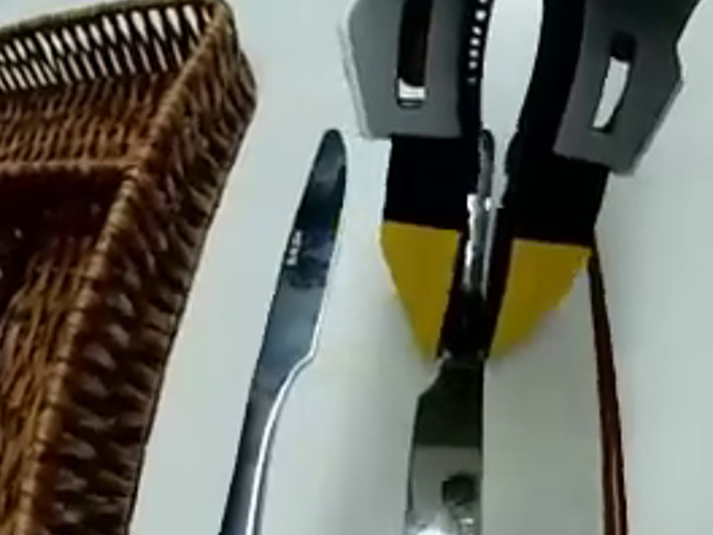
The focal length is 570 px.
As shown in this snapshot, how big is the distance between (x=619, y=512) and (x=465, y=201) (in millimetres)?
104

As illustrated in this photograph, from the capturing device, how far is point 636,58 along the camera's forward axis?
0.113m

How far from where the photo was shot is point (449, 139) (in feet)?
0.435

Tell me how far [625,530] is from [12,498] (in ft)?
0.674

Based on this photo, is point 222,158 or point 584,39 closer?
point 584,39

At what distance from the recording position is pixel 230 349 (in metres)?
0.191

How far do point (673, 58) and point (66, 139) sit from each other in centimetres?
25.9

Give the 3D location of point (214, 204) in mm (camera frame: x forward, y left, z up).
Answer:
(221, 56, 25)

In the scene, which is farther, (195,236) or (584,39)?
(195,236)

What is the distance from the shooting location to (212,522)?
0.161 metres

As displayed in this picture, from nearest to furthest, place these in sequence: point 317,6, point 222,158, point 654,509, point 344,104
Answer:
point 654,509
point 222,158
point 344,104
point 317,6

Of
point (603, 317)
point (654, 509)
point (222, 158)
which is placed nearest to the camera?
point (654, 509)

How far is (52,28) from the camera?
24.3 centimetres

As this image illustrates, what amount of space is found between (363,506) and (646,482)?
0.088 m

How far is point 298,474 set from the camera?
16.7 cm

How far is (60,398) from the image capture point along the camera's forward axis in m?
0.134

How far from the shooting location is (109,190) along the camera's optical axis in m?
0.190

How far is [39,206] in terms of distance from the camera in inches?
8.09

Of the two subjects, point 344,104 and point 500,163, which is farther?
point 344,104

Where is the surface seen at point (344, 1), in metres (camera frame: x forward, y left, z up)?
(0.290, 0.010, 0.146)

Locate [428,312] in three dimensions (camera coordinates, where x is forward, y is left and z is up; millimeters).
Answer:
(155, -20, -12)

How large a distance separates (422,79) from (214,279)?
4.50 inches

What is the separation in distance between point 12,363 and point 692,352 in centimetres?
25.2
